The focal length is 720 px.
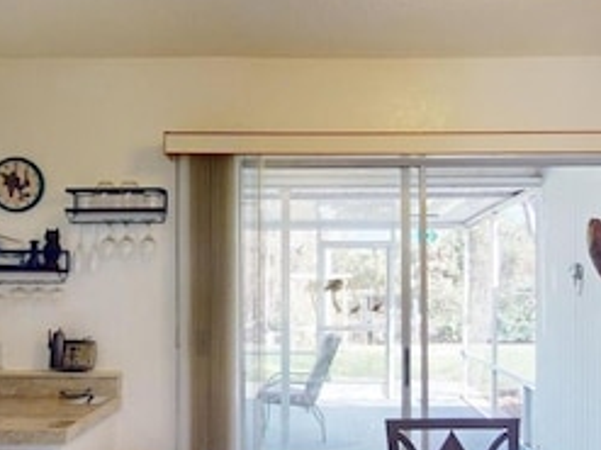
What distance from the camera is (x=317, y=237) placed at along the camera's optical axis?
3.60 m

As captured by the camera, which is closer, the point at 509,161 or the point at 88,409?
the point at 88,409

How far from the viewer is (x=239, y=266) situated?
3401 millimetres

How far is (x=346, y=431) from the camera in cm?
365

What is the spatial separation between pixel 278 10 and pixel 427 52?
34.9 inches

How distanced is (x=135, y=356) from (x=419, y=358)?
1.40 m

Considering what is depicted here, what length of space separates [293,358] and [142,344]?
747 millimetres

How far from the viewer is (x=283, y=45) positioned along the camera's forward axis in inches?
128

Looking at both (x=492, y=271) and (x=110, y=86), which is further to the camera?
(x=492, y=271)

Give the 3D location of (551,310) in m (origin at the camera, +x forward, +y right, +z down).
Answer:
(4.57, 1.48, 0.53)

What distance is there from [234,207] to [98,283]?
74cm

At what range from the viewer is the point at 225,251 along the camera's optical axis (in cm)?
333

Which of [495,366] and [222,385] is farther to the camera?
[495,366]

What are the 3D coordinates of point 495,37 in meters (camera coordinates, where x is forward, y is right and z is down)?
(3.26, 0.80, -0.79)

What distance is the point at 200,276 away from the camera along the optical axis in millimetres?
3329

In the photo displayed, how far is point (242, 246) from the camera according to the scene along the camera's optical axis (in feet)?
11.3

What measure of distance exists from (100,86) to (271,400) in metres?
1.72

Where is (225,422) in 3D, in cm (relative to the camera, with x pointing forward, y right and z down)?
(326, -36, 91)

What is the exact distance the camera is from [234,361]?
3306 mm

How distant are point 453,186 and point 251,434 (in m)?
1.60

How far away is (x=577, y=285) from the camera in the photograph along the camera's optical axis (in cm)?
446
